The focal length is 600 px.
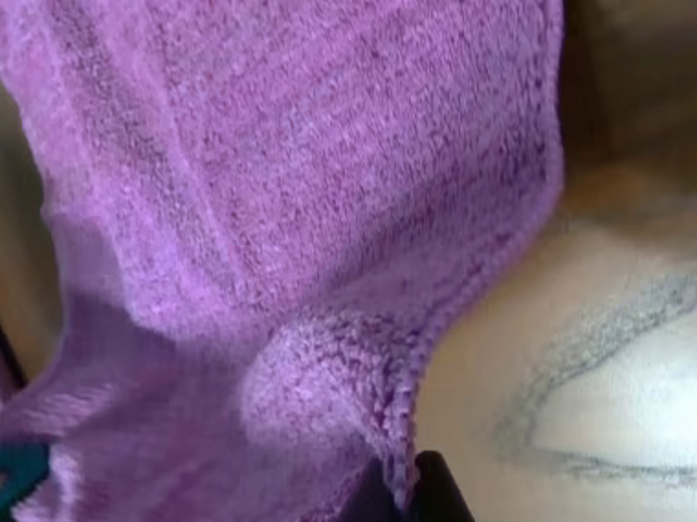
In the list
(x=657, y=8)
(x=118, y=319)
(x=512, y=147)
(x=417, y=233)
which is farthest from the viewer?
(x=118, y=319)

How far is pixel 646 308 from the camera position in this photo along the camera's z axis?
0.131 m

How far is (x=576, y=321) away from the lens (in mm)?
144

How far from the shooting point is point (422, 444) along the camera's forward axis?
190mm

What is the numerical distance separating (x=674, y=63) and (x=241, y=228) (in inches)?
5.64

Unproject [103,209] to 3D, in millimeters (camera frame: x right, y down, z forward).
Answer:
(-108, -23, 274)

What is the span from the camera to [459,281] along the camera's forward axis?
0.492 ft

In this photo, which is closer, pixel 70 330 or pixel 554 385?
pixel 554 385

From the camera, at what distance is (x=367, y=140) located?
0.170m

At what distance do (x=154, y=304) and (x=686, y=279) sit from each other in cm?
21.1

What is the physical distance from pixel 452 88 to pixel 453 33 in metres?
0.013

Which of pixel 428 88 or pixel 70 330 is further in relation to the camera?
pixel 70 330

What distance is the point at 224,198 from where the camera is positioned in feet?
0.705

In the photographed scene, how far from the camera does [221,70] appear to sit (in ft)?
0.664

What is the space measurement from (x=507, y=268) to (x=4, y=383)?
0.413 m

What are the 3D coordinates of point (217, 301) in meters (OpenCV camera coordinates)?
(-0.049, 0.016, 0.232)

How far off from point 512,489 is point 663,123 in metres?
0.110

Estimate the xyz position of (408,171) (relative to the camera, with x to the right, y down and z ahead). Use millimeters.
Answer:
(17, -24, 162)

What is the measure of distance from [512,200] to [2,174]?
1.119ft

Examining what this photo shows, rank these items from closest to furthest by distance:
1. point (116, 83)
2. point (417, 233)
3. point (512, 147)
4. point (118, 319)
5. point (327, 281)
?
point (512, 147) → point (417, 233) → point (327, 281) → point (116, 83) → point (118, 319)

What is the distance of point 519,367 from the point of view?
0.518ft

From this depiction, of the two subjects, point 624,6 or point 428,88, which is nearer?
point 624,6

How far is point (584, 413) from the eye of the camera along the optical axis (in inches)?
5.82
